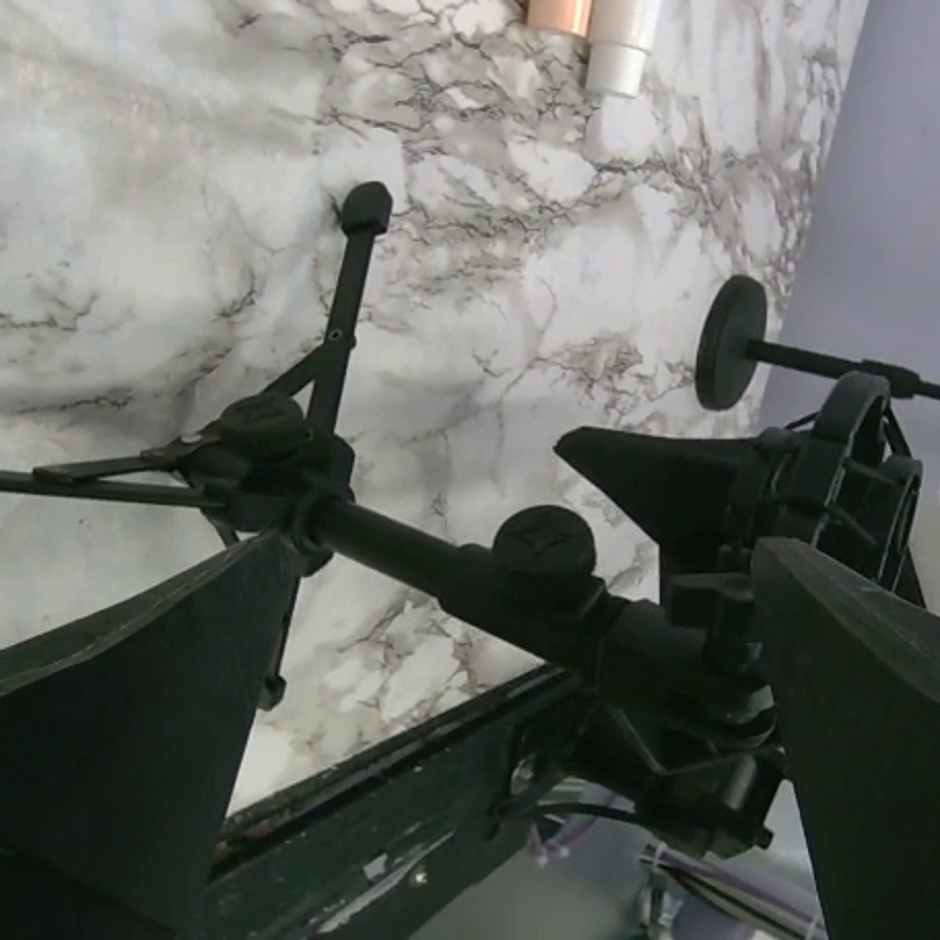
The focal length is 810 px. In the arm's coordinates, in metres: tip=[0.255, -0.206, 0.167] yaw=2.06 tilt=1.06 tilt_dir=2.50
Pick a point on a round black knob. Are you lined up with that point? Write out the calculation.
Round black knob: at (260, 425)
Where the gripper would land if lowered straight down: (66, 386)
Offset right in the picture ≈ 0.022 m
Offset up in the picture ≈ -0.008 m
Picture right, in the arm's axes = (cos(yaw), sin(yaw)) = (cos(2.06), sin(2.06)) = (-0.470, 0.883)
Picture up, in the arm's axes = (-sin(yaw), cos(yaw)) = (-0.883, -0.470)
Move = offset right × picture right + offset up × picture up = 0.022 × (-0.470, 0.883) + (-0.008) × (-0.883, -0.470) = (-0.003, 0.023) m
Target = tip + move = (0.255, -0.206) + (-0.003, 0.023) = (0.252, -0.183) m
Distance to move = √((-0.003)² + 0.023²) = 0.023 m
Lined up (within 0.02 m)? 0.023 ≥ 0.02, so no
